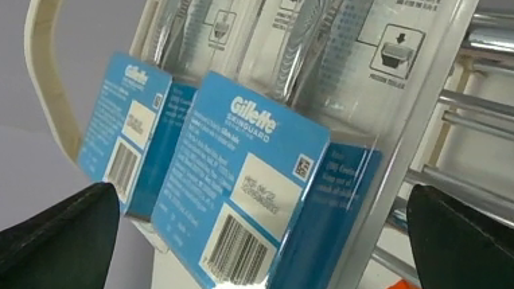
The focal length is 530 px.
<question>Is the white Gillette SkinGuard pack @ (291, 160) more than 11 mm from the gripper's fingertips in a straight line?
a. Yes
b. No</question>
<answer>a. Yes</answer>
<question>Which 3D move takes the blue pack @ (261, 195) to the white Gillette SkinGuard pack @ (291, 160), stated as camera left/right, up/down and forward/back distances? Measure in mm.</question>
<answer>right by 9 mm, then up by 12 mm, then back by 7 mm</answer>
